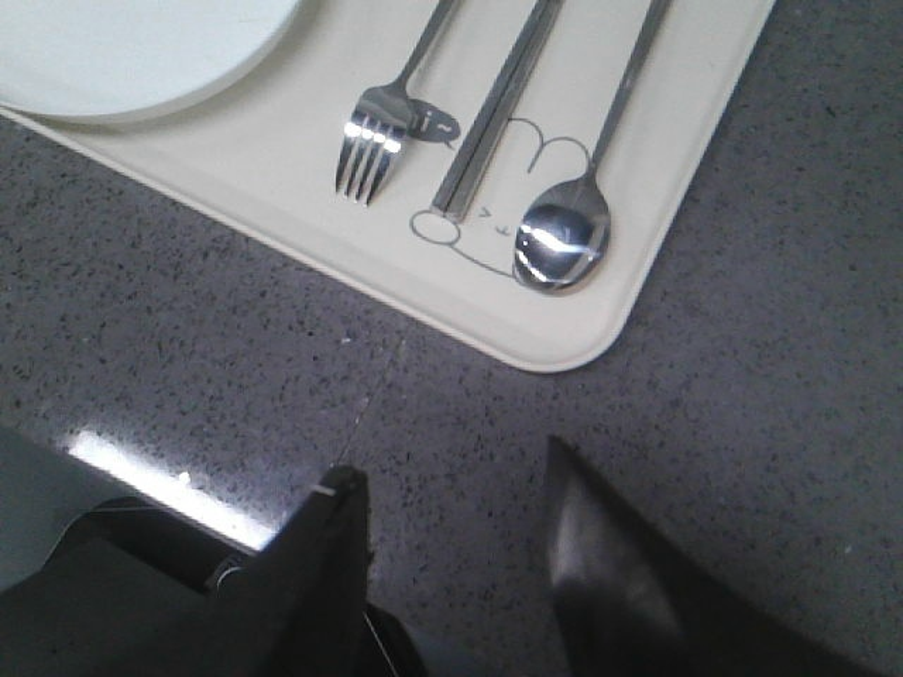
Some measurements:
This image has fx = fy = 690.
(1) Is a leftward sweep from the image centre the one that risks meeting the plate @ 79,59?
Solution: yes
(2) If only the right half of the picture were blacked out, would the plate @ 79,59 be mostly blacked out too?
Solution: no
